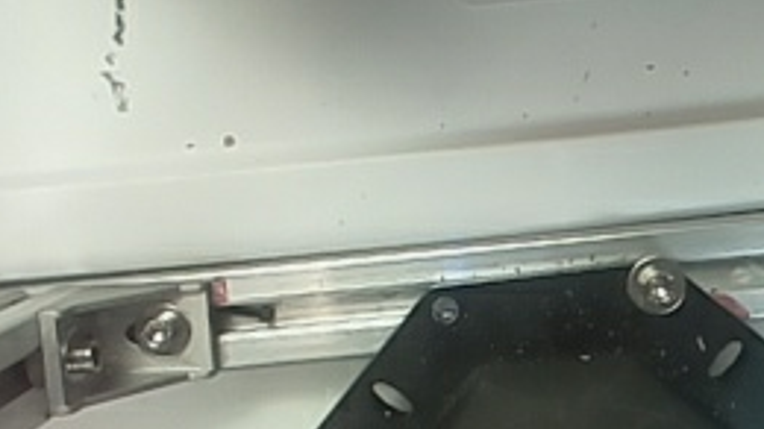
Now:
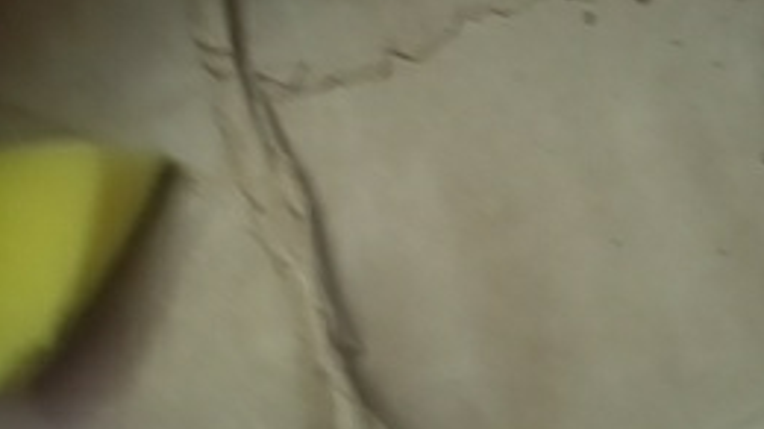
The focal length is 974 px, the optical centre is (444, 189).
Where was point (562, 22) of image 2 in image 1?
out of view
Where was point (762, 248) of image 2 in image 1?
out of view
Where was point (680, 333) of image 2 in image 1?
out of view
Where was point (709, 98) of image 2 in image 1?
out of view
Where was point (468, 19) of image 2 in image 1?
out of view
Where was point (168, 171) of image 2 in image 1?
out of view
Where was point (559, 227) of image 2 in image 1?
out of view
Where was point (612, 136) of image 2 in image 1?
out of view
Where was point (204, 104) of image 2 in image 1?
out of view
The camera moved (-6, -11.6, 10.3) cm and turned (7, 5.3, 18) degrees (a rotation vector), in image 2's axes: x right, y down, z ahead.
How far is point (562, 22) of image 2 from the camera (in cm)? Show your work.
Same point in image 1: out of view, so can't triangulate
Depth by eye ≈ 20.4 cm
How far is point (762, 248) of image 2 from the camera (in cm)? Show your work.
Same point in image 1: out of view, so can't triangulate
Depth by eye ≈ 19.9 cm
